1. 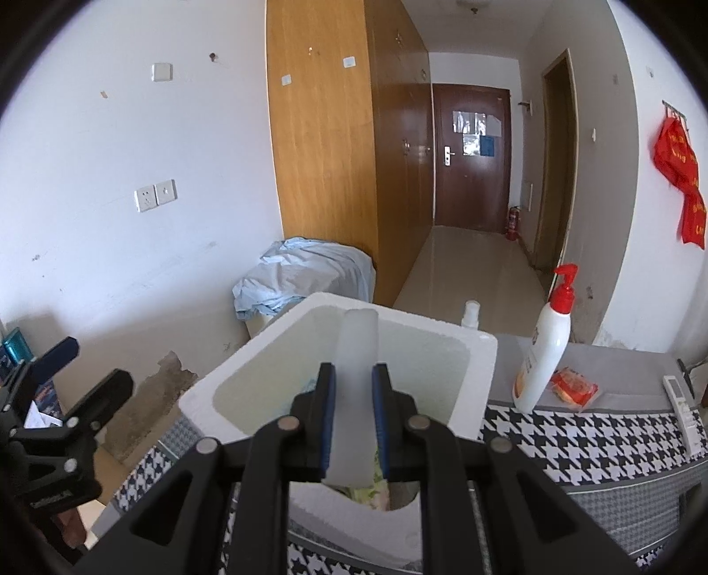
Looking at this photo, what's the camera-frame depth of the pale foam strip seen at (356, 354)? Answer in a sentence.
It's 13.2 cm away.
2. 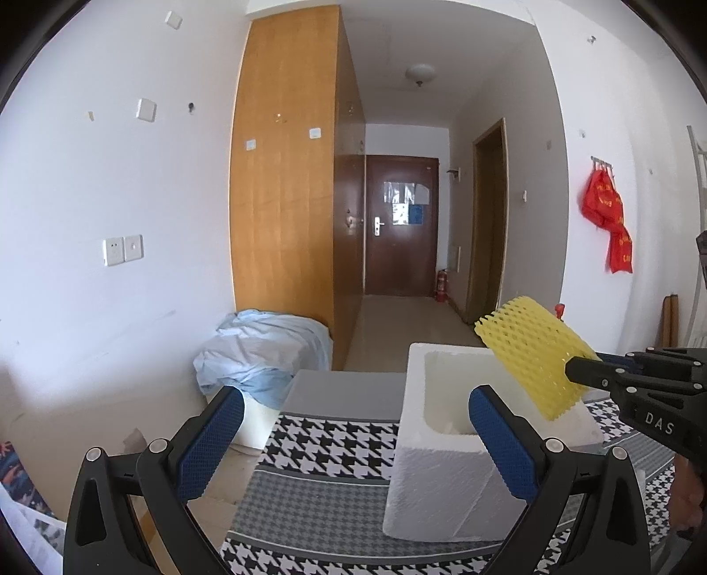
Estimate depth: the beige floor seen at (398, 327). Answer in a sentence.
I'd say 280.4 cm.
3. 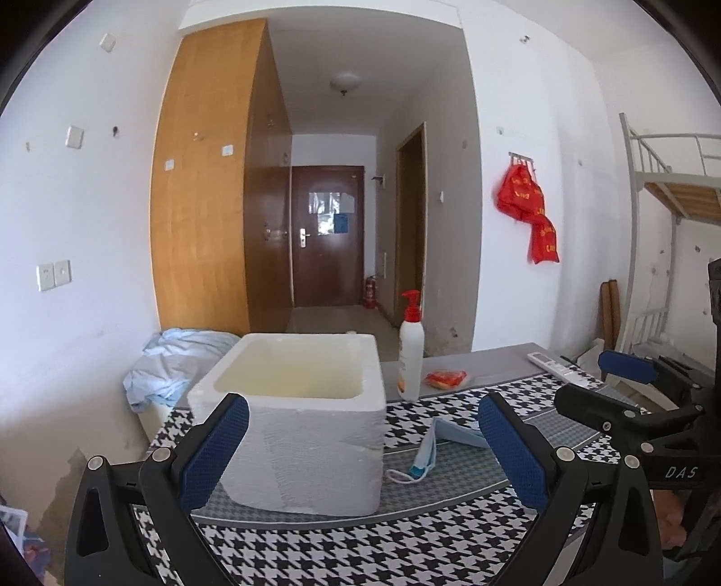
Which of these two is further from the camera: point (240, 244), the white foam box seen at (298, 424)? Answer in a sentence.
Point (240, 244) is the farther one.
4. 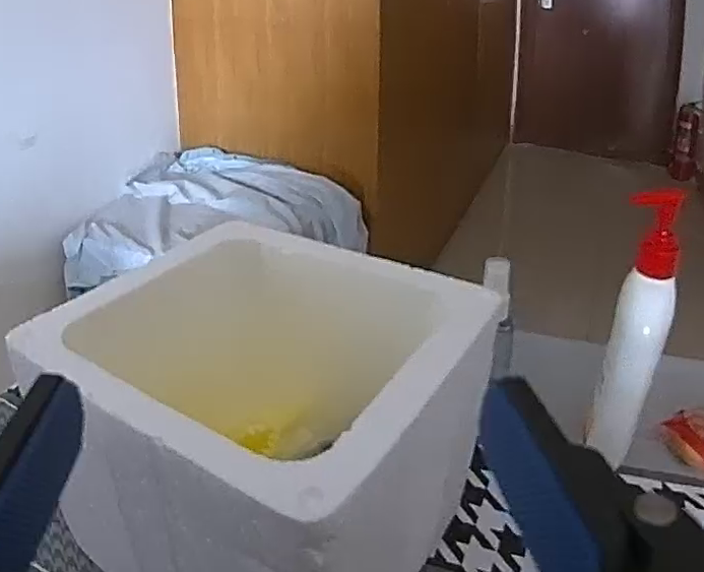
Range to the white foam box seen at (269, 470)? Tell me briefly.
20.3 cm from the camera.
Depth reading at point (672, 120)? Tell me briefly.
336.6 cm.
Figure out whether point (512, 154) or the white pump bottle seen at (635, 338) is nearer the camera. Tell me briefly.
The white pump bottle seen at (635, 338), I think.
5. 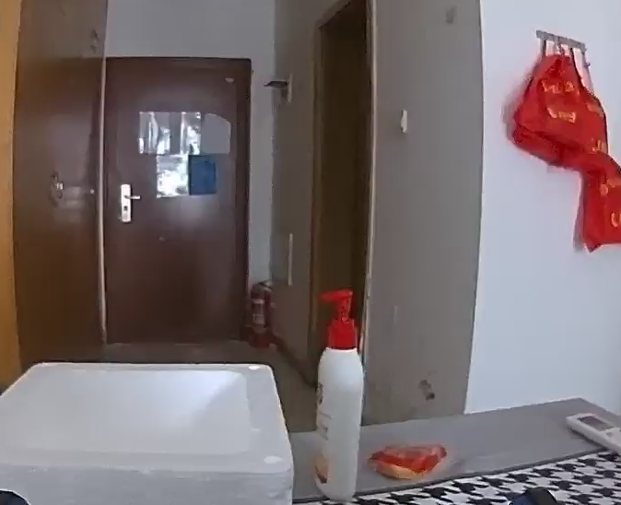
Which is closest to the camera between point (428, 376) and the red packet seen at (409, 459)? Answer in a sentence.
The red packet seen at (409, 459) is closest.
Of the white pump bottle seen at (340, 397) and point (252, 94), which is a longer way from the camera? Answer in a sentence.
Point (252, 94) sits farther back.
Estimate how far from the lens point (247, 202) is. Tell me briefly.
Roughly 405.0 cm.
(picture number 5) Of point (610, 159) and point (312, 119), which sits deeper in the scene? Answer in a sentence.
Point (312, 119) lies farther out.
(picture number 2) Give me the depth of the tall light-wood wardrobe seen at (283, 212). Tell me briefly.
132.2 cm.
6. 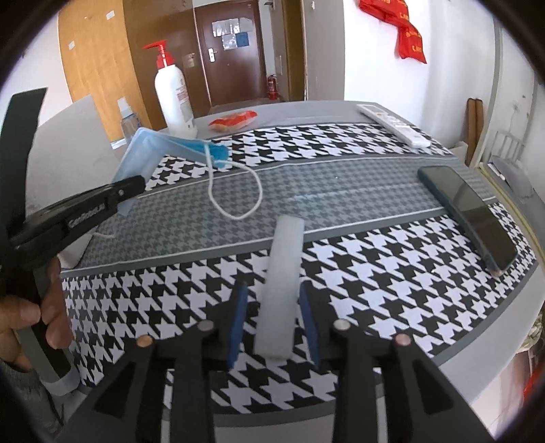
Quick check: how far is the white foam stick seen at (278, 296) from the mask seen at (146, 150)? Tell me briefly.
18.7 cm or so.
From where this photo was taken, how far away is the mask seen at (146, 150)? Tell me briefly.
Depth: 17.3 cm.
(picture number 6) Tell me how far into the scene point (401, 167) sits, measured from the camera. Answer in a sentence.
I'd estimate 22.7 cm.
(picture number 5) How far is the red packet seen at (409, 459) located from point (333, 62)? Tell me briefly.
Roughly 268.9 cm in a straight line.
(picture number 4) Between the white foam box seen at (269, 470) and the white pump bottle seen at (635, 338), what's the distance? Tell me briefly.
25.9 cm
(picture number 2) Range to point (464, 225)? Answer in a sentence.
That's 292.0 cm.
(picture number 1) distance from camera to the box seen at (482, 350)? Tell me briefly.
Roughly 18.4 cm.
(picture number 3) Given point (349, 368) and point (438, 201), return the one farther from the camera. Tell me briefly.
point (438, 201)
